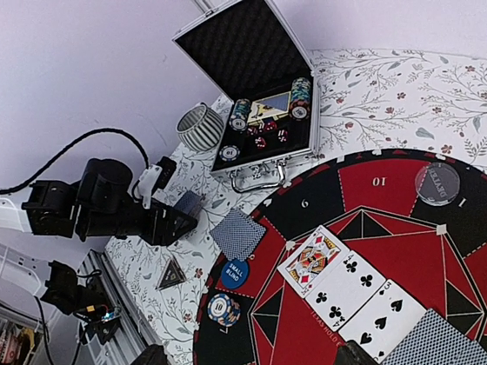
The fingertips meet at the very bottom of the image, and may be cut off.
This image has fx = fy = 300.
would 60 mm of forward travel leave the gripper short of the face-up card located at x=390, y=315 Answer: yes
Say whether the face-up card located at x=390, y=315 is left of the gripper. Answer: no
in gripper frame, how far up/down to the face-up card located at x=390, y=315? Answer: down: 137 mm
